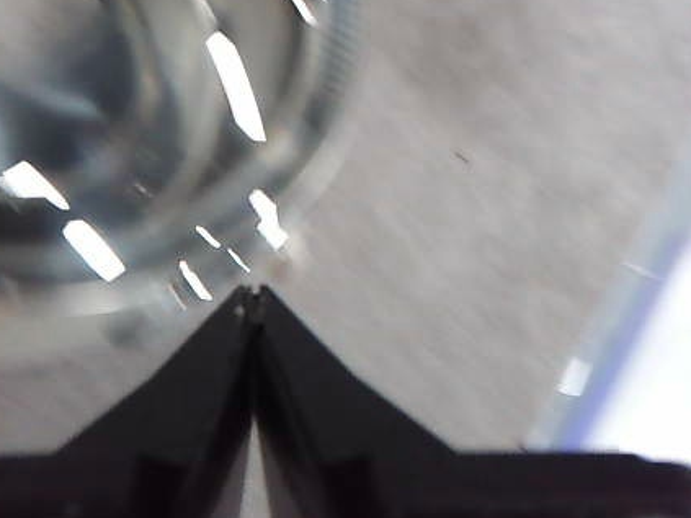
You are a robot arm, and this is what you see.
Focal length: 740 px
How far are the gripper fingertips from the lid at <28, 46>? roughly 24.1cm
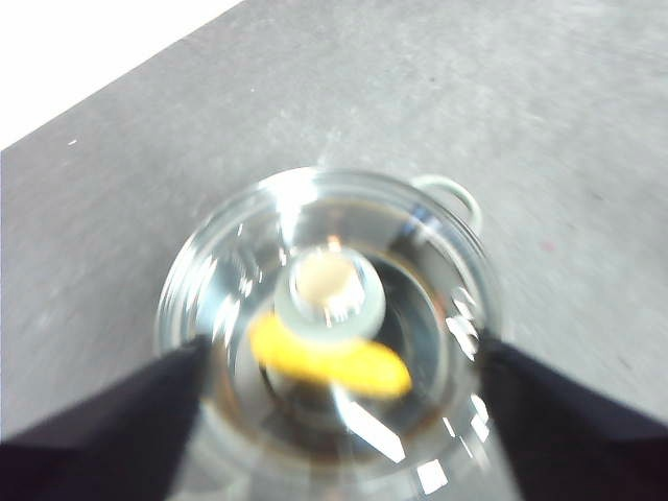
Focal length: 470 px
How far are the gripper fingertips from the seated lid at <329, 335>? roughly 17.1cm
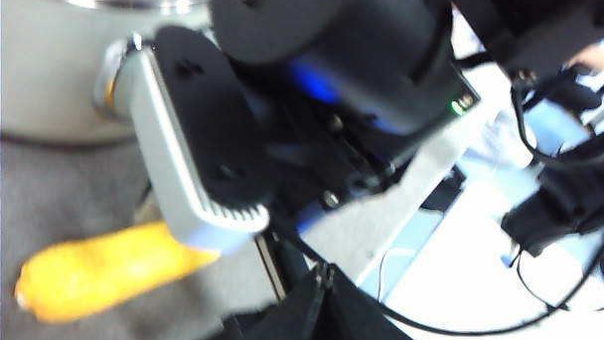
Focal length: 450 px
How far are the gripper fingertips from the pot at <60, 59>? roughly 22.6cm
